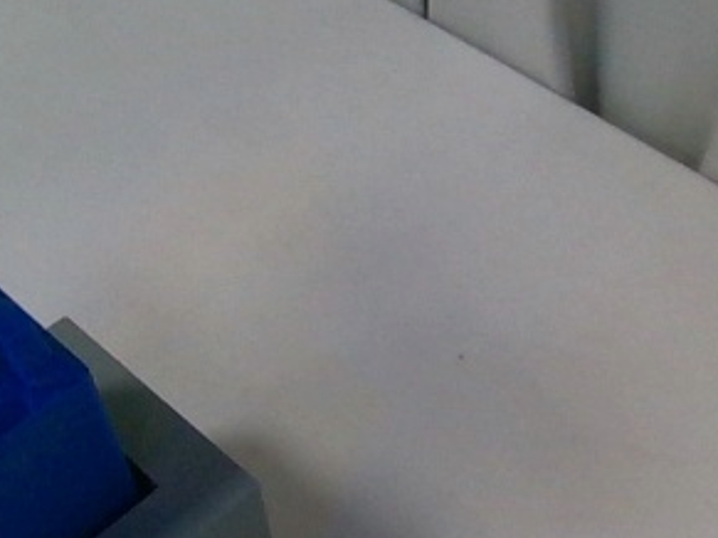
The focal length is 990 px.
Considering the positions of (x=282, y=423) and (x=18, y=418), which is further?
(x=282, y=423)

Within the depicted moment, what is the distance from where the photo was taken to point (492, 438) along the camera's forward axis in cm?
37.9

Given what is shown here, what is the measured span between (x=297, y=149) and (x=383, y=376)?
0.155 metres

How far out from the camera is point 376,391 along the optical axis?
397 millimetres

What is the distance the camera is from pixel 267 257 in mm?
456

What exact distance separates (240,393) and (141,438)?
119 millimetres

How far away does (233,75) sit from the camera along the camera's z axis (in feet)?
1.824

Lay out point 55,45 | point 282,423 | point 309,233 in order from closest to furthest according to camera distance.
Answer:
point 282,423 < point 309,233 < point 55,45

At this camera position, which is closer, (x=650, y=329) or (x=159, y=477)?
(x=159, y=477)

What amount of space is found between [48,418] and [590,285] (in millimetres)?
276

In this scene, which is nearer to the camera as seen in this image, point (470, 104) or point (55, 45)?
point (470, 104)

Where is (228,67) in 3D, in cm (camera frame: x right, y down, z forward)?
(-7.1, -10.9, 56.2)

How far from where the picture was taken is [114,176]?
501 mm

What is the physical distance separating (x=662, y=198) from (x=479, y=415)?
163mm

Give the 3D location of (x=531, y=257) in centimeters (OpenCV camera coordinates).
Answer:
(8.0, -0.5, 45.1)

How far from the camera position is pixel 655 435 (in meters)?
0.377

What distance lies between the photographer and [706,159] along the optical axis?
1.563ft

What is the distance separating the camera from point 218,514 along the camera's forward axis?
0.855 ft

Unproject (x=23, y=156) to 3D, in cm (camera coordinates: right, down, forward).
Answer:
(-16.7, -5.4, 51.3)

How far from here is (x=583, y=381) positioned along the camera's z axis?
1.307ft

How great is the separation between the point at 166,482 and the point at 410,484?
12.2 centimetres

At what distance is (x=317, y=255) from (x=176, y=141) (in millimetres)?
112

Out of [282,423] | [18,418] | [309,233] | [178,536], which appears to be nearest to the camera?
[18,418]
